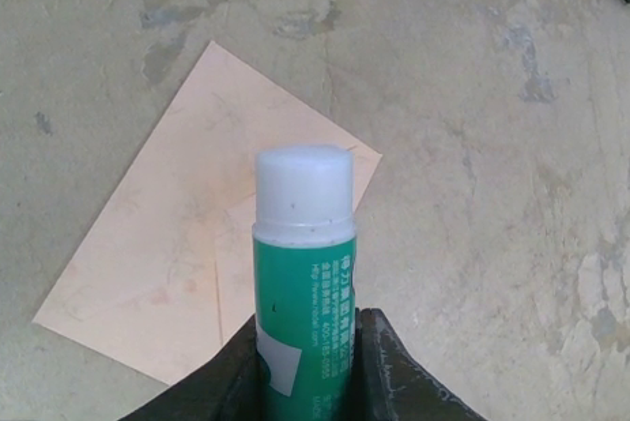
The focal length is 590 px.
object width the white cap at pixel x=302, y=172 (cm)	1.7
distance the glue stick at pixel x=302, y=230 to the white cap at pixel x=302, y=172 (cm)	1.0
